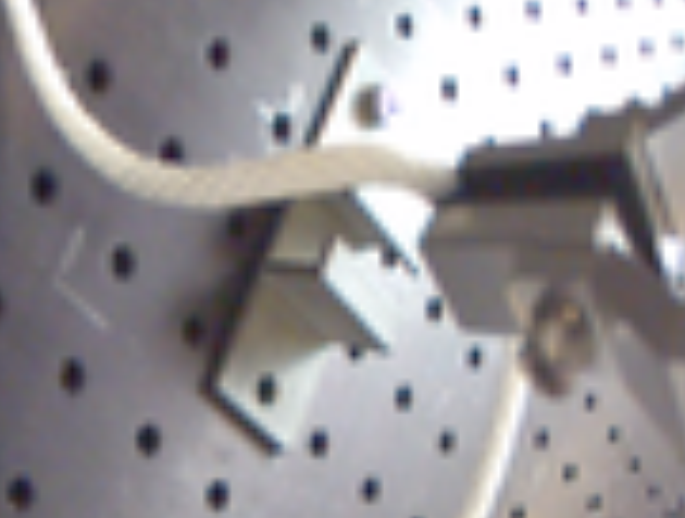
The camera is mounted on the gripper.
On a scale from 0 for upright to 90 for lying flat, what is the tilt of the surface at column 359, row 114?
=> 85 deg
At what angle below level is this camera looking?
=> 50 deg
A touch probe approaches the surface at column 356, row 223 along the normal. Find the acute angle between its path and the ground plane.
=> 3 deg
